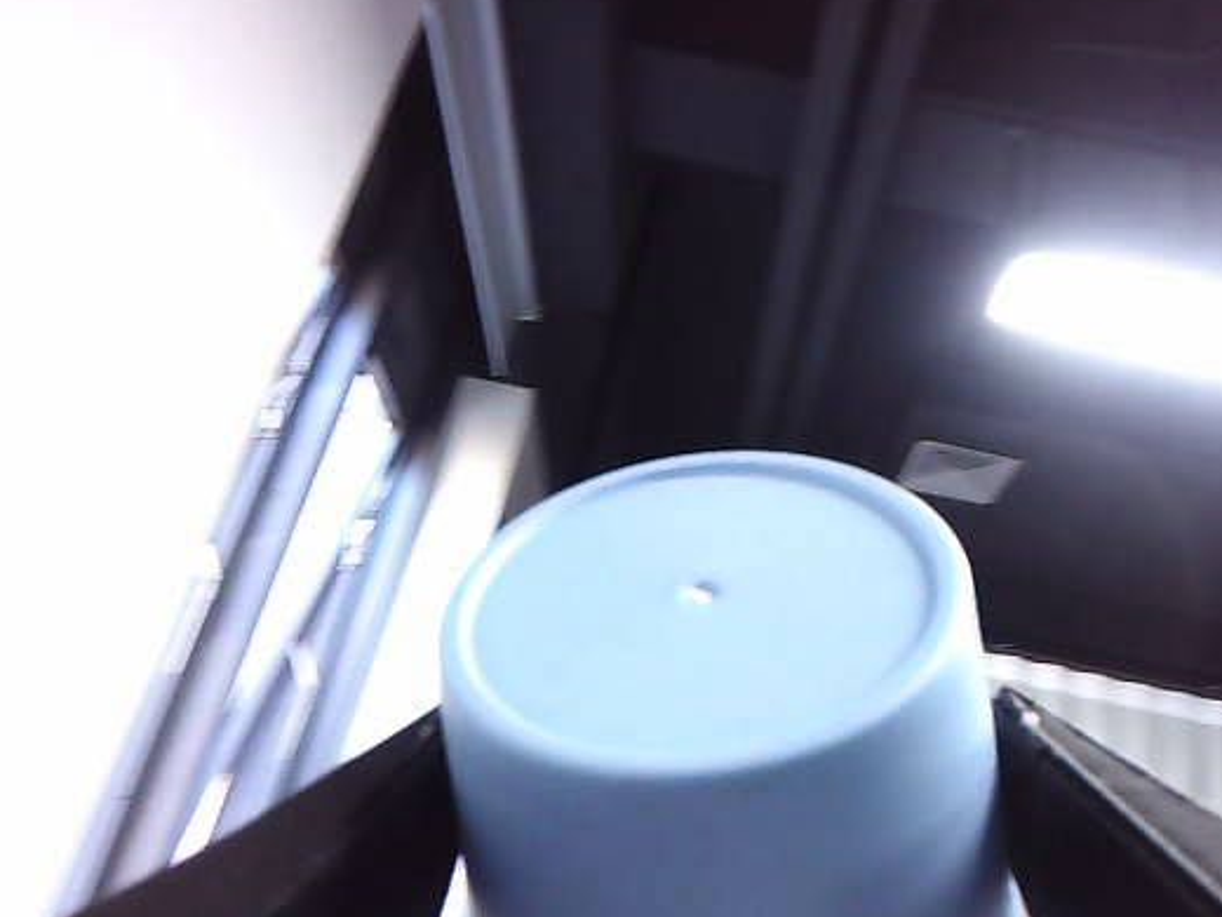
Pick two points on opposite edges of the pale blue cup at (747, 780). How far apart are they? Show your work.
Actual span ≈ 5.3 cm
Edges: (463, 822), (995, 744)
Span in the image = √((995 - 463)² + (822 - 744)²) = 538 px
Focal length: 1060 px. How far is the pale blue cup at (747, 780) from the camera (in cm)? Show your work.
Depth = focal length · actual span / span in the image = 1060 · 5.3 / 538 = 10.4 cm
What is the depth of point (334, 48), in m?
1.587
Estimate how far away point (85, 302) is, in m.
1.143
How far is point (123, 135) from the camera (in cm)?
113.7
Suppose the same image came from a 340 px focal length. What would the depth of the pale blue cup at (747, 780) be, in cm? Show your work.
Depth = focal length · actual span / span in the image = 340 · 5.3 / 538 = 3.3 cm
